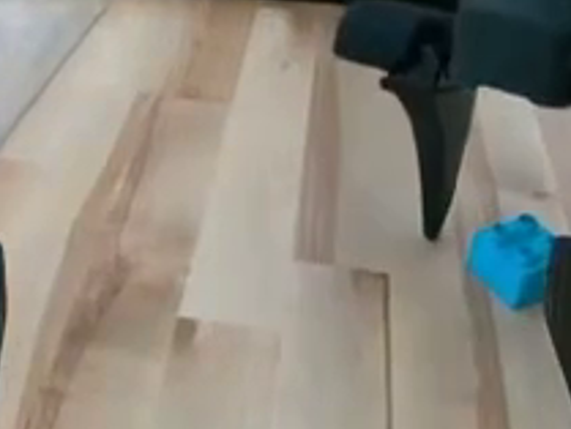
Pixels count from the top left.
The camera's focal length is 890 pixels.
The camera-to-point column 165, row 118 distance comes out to 48.8 cm.
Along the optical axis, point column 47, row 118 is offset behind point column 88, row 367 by 13.2 cm.
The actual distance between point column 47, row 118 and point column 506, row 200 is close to 24.6 cm.
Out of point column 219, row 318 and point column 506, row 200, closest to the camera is point column 219, row 318.
